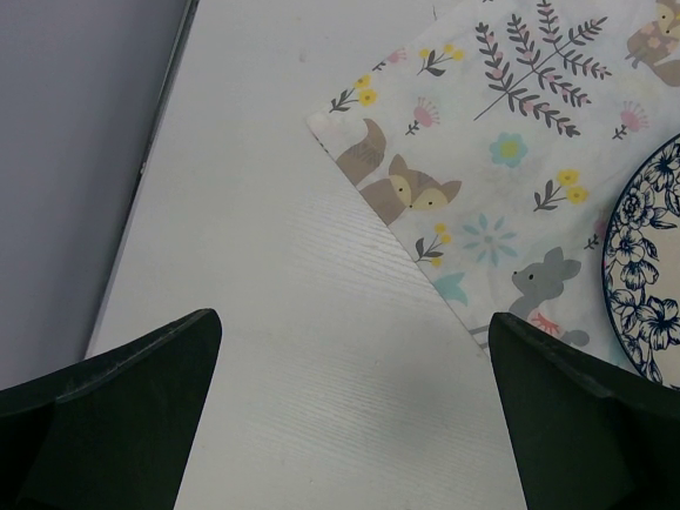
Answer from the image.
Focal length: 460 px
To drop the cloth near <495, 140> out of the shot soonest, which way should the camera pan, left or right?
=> Left.
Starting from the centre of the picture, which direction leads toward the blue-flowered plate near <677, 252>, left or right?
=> Right.
